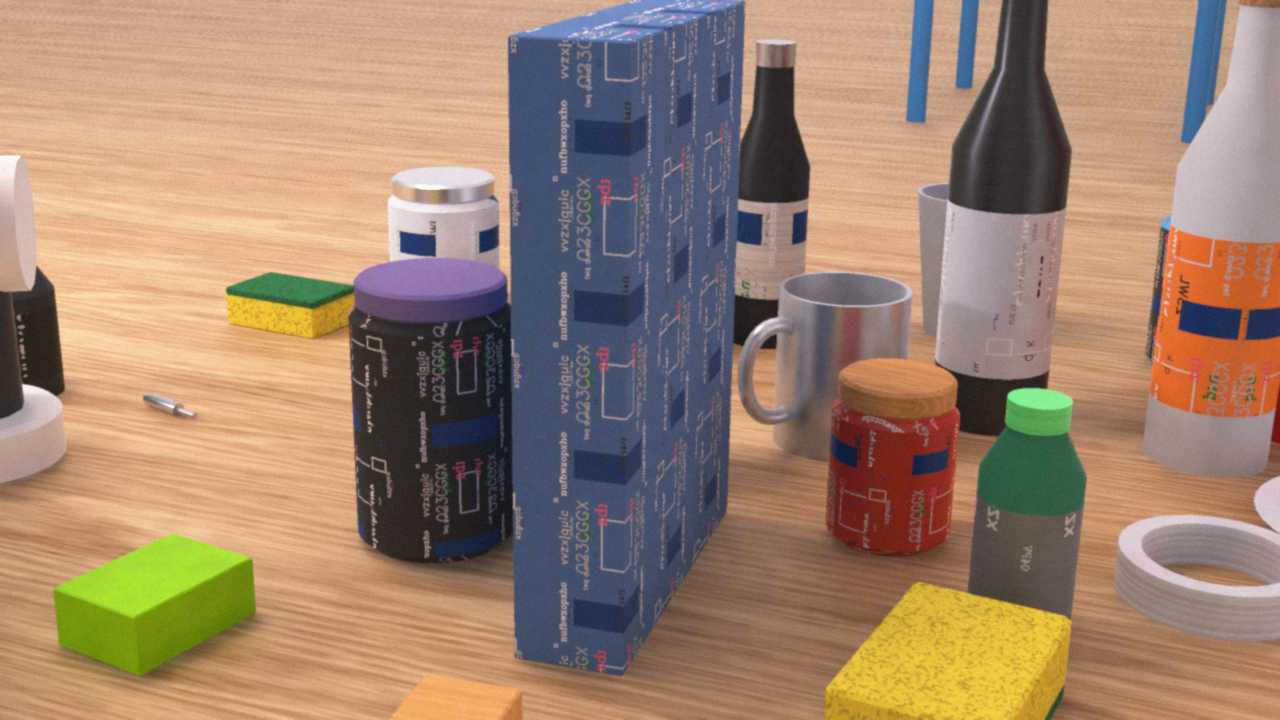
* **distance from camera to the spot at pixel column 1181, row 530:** 0.84m
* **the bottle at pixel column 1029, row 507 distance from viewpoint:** 0.72m
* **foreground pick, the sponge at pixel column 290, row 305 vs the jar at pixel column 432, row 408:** the jar
